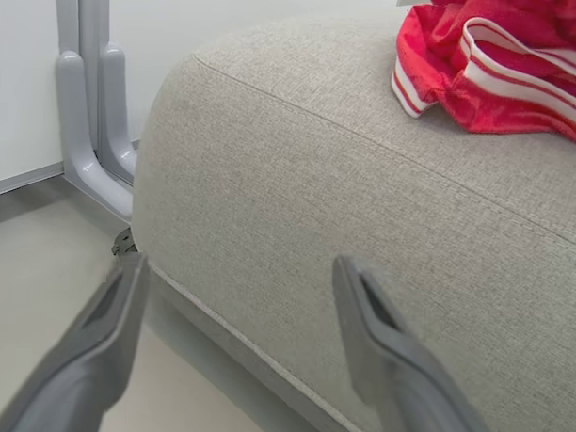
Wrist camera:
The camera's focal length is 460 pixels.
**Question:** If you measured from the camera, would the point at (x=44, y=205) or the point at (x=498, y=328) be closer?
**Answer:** point at (x=498, y=328)

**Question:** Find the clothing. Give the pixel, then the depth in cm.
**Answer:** (x=546, y=43), 30.3cm

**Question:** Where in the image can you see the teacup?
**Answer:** Teacup not visible.

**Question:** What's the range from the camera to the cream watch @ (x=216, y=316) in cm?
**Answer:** Cream watch not visible.

